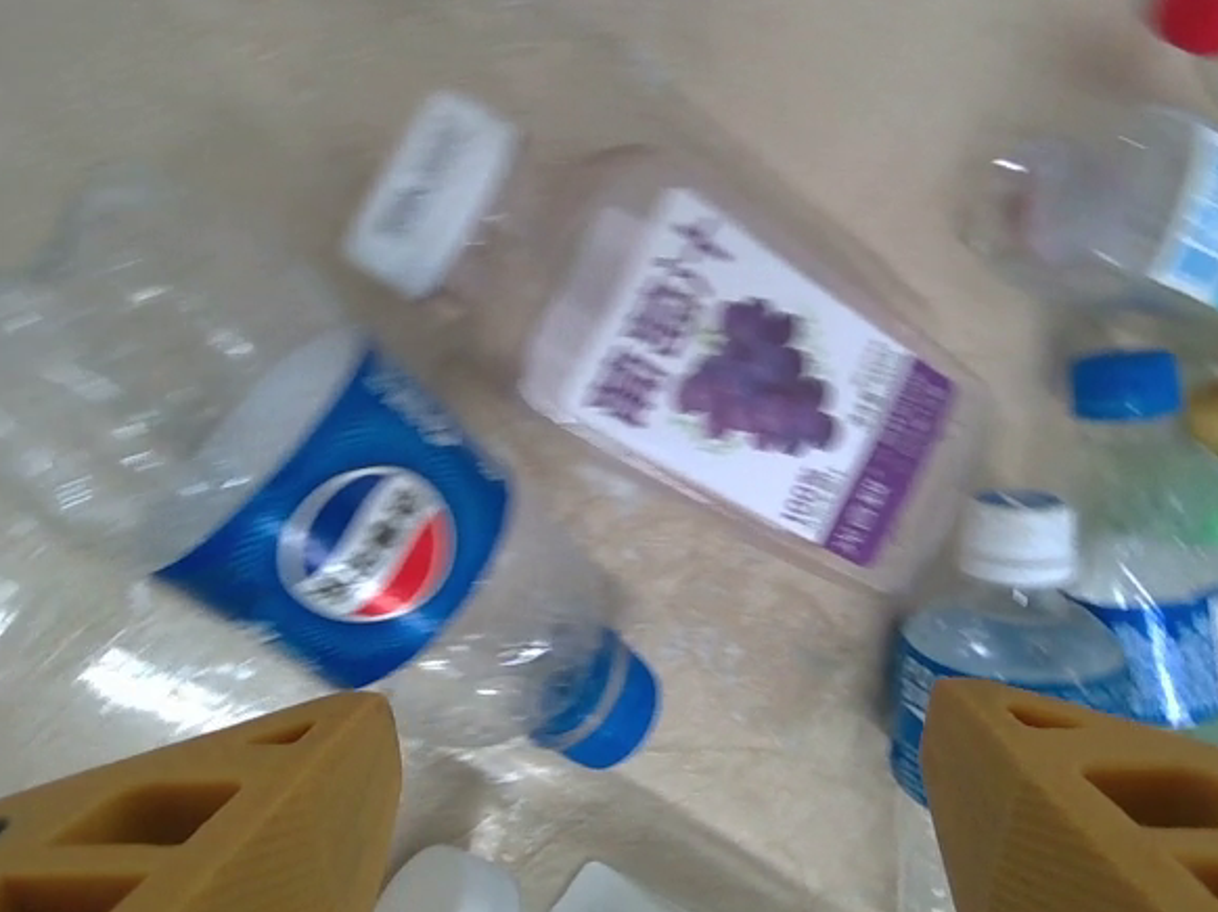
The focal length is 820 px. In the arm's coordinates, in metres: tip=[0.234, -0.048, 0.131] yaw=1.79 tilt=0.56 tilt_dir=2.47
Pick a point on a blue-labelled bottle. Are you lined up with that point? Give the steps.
Blue-labelled bottle: at (344, 534)
Where the gripper would land: (501, 573)
Gap right in the picture ≈ -0.027 m
Gap up in the picture ≈ 0.011 m
Picture right, in the arm's axes = (cos(yaw), sin(yaw)) = (cos(1.79), sin(1.79)) = (-0.217, 0.976)
Picture up, in the arm's axes = (-sin(yaw), cos(yaw)) = (-0.976, -0.217)
Move = gap right × picture right + gap up × picture up = -0.027 × (-0.217, 0.976) + 0.011 × (-0.976, -0.217) = (-0.005, -0.029) m
Target = tip + move = (0.234, -0.048) + (-0.005, -0.029) = (0.229, -0.077) m
Distance to move = √((-0.005)² + (-0.029)²) = 0.029 m
Lined up (within 0.02 m)? 0.029 ≥ 0.02, so no
